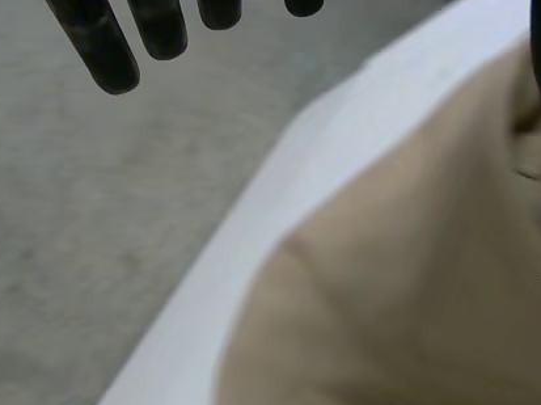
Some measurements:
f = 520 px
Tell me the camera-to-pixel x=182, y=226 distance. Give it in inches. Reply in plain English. Around 29.3 in.
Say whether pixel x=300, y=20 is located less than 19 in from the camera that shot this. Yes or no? No.
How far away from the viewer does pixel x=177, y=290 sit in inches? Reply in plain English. Its depth is about 27.4 in.
